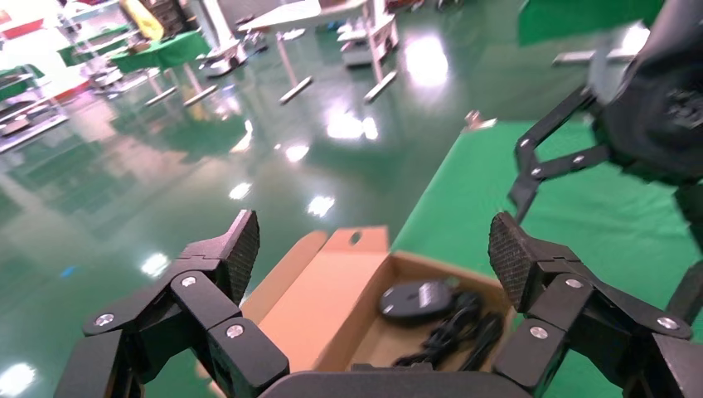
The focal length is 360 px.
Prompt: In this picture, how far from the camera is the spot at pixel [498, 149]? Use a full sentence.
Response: The camera depth at the spot at pixel [498, 149] is 75.6 cm.

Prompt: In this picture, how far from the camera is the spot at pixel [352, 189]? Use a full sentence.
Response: The camera depth at the spot at pixel [352, 189] is 220.4 cm.

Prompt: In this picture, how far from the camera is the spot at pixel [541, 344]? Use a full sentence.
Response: The camera depth at the spot at pixel [541, 344] is 8.0 cm.

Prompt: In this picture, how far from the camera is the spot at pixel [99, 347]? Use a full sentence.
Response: The camera depth at the spot at pixel [99, 347] is 8.2 cm.

